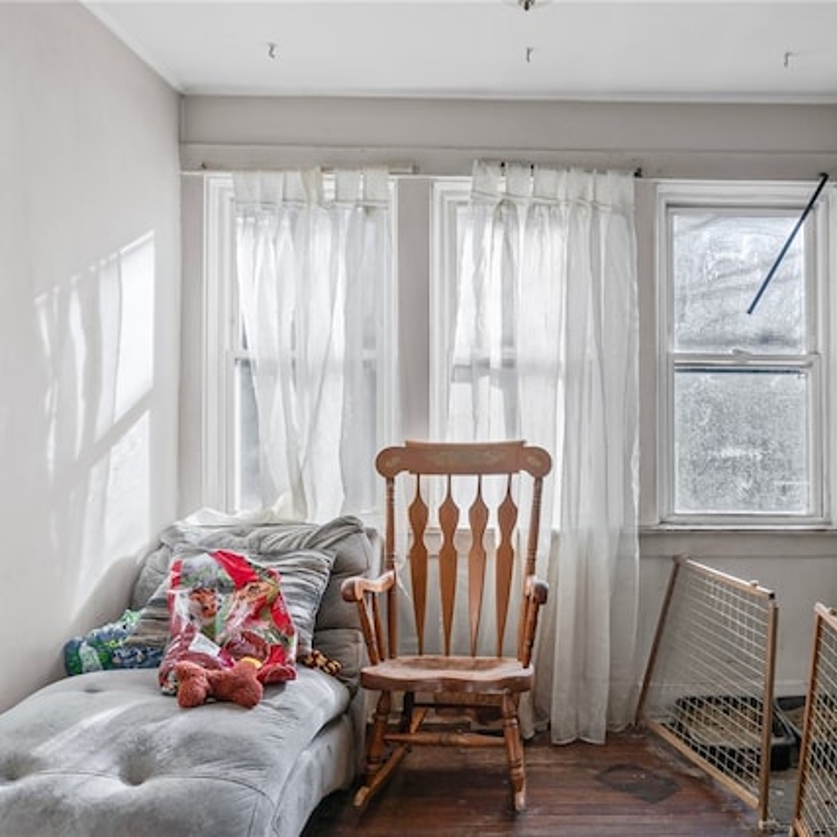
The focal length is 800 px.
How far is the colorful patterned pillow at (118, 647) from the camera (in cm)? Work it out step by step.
Edge pixels: (62, 655), (161, 645)
True span ≈ 29.1 cm
Span in pixels = √((161 - 62)² + (655 - 645)²) = 100 px
Depth = focal length × true span / span in pixels = 800 × 29.1 / 100 = 232.8 cm
